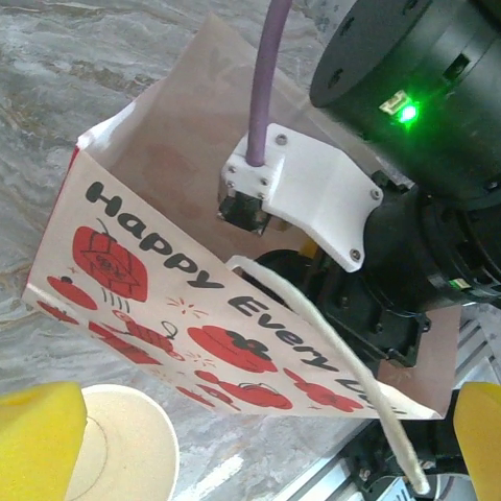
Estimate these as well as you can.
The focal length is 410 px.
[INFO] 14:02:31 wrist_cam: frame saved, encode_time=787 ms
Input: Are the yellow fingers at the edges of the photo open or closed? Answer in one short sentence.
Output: The yellow fingers are open, with a wide gap between them.
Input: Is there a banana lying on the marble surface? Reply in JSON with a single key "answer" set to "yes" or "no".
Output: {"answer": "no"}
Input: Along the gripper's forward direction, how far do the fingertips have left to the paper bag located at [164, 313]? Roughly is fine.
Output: approximately 13 centimetres
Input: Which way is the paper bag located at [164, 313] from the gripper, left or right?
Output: left
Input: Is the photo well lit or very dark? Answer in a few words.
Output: Well lit.
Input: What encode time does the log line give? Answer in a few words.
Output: 787 ms
